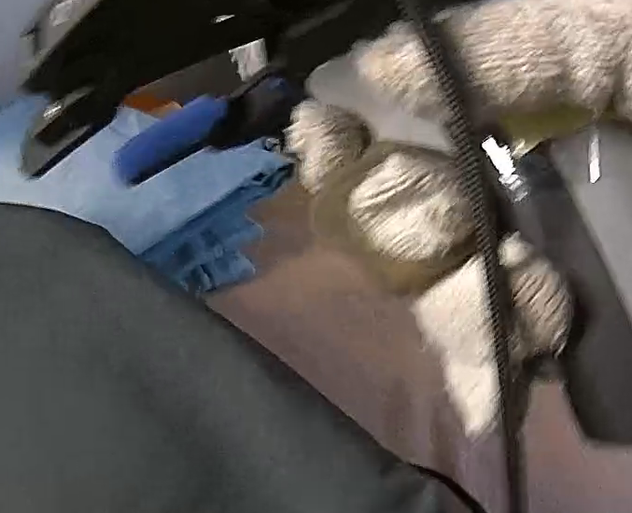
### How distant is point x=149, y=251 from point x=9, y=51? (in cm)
30.2 cm

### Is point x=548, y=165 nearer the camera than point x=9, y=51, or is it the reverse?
Point x=548, y=165

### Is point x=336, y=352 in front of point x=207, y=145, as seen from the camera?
No

